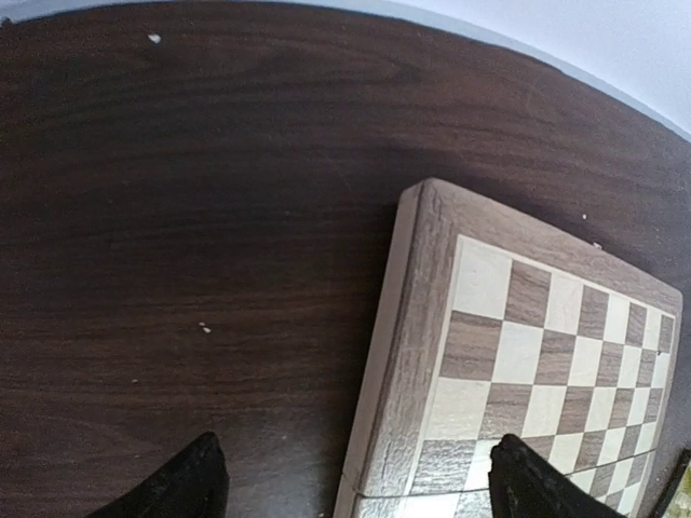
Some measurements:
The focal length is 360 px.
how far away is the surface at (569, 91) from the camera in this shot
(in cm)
25.6 centimeters
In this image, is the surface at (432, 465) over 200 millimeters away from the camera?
nope
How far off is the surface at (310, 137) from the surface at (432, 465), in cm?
16.8 centimeters
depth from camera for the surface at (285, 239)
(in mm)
166 millimeters
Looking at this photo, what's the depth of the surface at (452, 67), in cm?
21.2 centimeters
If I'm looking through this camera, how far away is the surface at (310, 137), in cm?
17.5 centimeters
